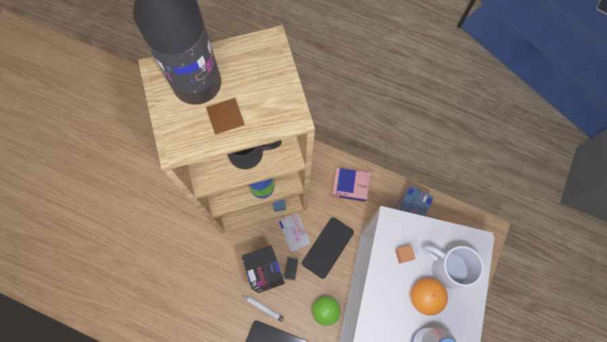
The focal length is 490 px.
How far apart are the block @ x=291, y=269 and the mug @ x=456, y=266 in real space, point to point? (in m) Answer: 0.42 metres
How far apart are the box @ x=263, y=269 and the phone @ x=328, y=248 in real space, point to point? (in m) Answer: 0.26 metres
How far apart are point x=228, y=217 and point x=45, y=286 in real space, point to point? (in m) Answer: 0.49 metres
How far apart are point x=564, y=221 and point x=40, y=78 in real space, point to point? (in m) Answer: 1.98 metres
How far apart are point x=341, y=216 and point x=379, y=163 in real space, point to point? (in m) Answer: 0.84 metres
Depth reading at the box @ x=263, y=269? (in m) Answer: 1.06 metres
What's the z-distance of the mug @ x=456, y=266 from the camera? (in m) Answer: 0.96 metres
distance camera the block @ x=291, y=269
(in m) Answer: 1.22 metres
